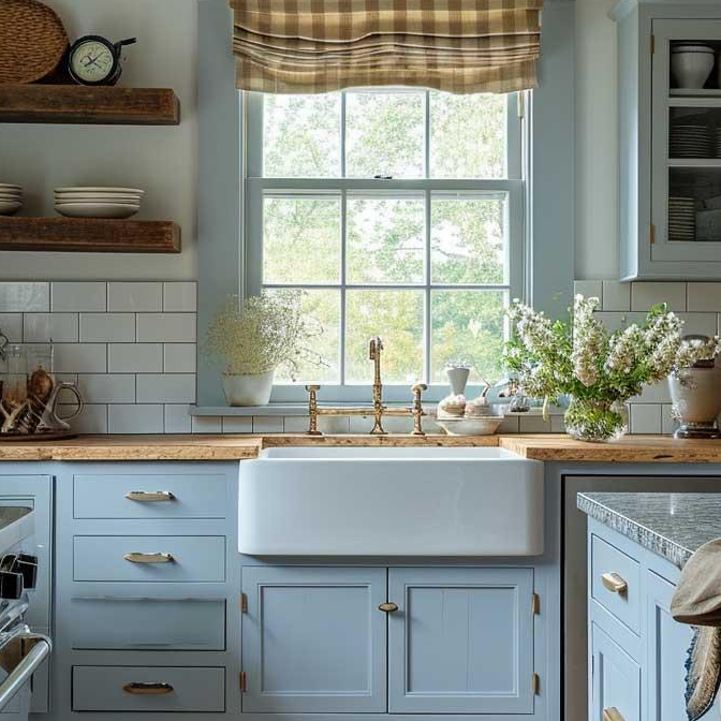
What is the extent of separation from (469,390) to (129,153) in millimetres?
1406

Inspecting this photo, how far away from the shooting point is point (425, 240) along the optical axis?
13.4 ft

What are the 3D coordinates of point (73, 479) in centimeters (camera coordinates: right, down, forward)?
(-82, 34, 328)

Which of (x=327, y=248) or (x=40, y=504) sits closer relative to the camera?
(x=40, y=504)

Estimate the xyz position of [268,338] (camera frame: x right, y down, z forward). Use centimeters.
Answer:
(-31, -7, 387)

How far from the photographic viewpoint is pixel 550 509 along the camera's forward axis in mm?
3355

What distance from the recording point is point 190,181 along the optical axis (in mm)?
3942

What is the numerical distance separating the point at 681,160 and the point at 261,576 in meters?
1.86

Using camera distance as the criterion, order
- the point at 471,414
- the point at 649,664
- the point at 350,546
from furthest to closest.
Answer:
the point at 471,414 → the point at 350,546 → the point at 649,664

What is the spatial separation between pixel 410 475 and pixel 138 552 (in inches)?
31.8

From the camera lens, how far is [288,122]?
4.05 meters

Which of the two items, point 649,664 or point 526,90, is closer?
point 649,664

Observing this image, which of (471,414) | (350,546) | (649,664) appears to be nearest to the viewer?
(649,664)

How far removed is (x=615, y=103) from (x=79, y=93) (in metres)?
1.78

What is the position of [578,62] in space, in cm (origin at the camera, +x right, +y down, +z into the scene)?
(73, -100, 403)

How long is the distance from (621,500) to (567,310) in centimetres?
178

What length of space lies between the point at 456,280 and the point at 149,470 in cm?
136

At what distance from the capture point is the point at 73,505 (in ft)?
10.8

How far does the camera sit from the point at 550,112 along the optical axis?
3995 millimetres

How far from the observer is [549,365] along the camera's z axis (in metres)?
3.60

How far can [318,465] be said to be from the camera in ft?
10.6

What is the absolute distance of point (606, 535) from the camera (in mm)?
2165

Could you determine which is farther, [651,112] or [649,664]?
[651,112]
